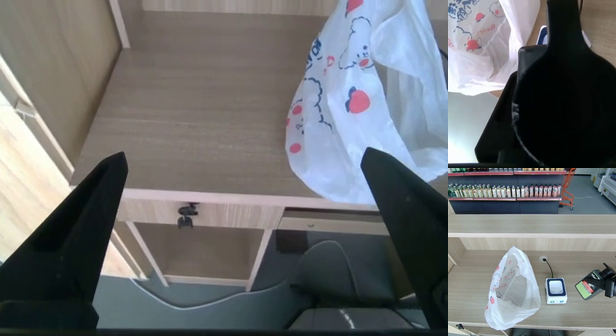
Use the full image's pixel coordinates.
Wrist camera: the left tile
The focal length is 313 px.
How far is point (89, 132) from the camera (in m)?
0.50
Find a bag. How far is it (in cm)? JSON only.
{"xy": [364, 93], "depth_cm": 34.3}
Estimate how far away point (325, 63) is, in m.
0.39
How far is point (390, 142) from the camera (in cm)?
33.3
